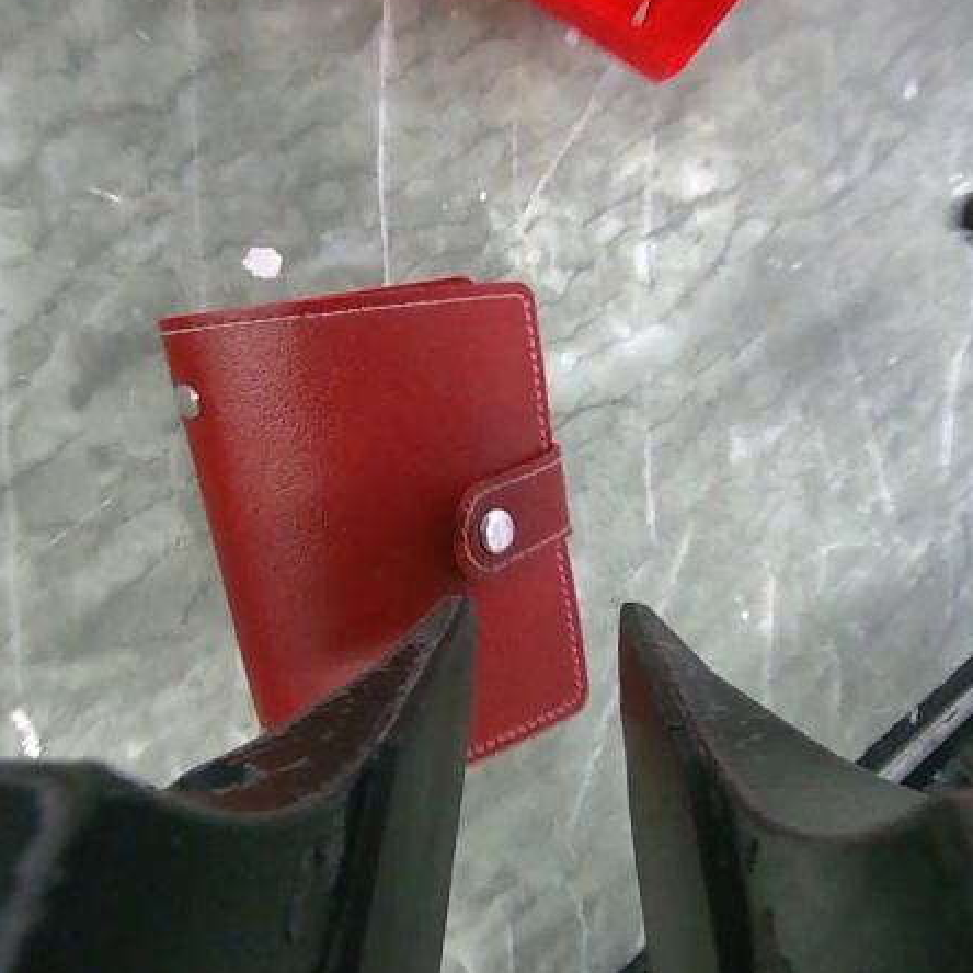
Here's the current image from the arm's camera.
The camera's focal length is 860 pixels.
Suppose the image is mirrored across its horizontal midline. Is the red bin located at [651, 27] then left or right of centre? Right
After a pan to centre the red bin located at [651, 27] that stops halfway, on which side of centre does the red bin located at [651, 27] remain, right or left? Right
